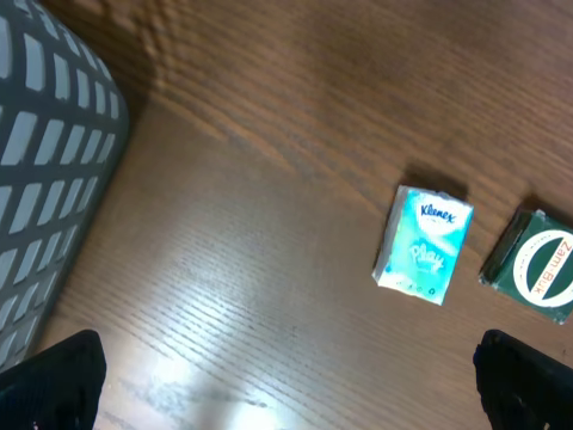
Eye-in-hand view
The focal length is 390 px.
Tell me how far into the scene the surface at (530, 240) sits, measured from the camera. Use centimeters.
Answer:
27.6 cm.
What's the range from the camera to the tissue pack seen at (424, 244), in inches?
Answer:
10.8 in.
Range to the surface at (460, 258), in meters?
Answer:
0.305 m.
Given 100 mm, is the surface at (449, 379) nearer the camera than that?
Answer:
Nope.
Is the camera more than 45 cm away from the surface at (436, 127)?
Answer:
Nope.
